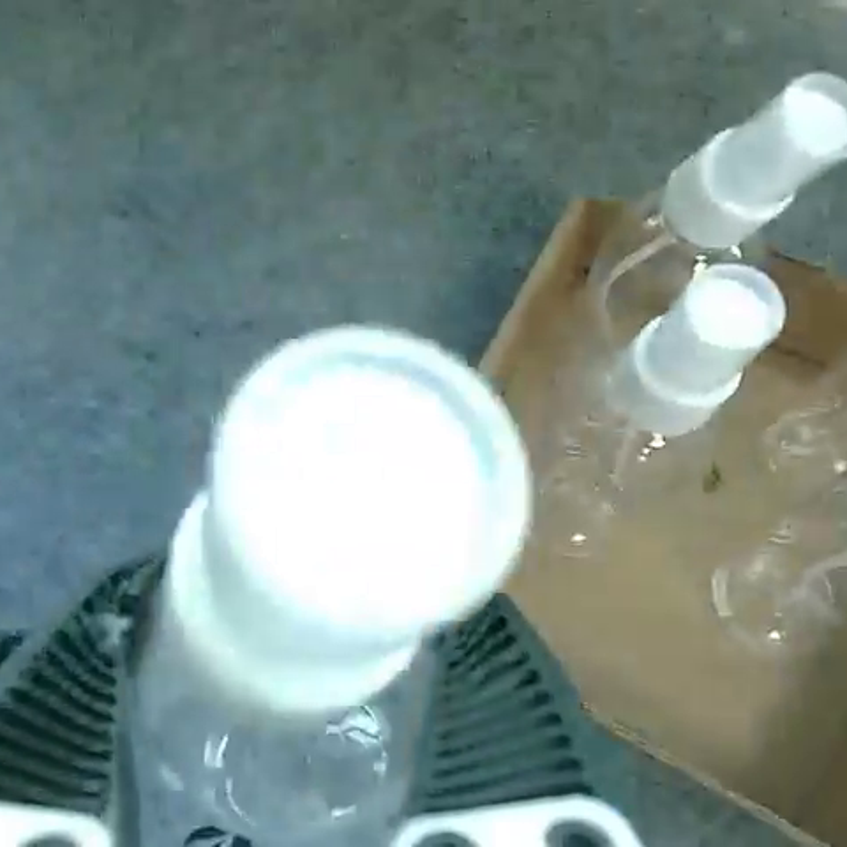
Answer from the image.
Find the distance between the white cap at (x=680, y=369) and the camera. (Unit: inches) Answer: 6.7 inches
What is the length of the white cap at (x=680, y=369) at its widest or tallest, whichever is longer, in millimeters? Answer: 42 millimeters
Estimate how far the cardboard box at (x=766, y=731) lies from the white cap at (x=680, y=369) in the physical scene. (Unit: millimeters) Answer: 148 millimeters
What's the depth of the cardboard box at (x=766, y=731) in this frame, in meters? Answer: 0.250 meters
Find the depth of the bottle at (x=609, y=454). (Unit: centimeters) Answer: 28.7 centimeters
